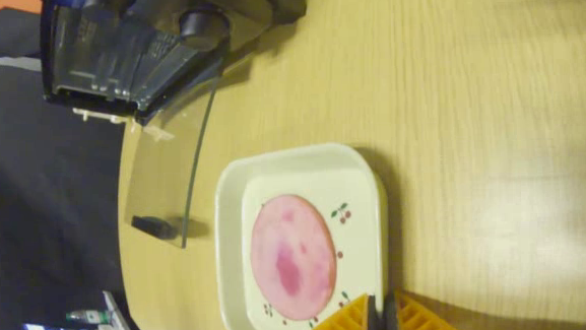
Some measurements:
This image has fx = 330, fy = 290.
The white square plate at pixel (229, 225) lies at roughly 24.0cm from the camera.
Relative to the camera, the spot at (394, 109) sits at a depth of 16.4cm.
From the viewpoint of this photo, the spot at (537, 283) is 9.6cm away.
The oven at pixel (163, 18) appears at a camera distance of 20.3cm.
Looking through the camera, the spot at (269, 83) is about 26.0cm away.
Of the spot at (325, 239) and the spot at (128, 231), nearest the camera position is the spot at (325, 239).
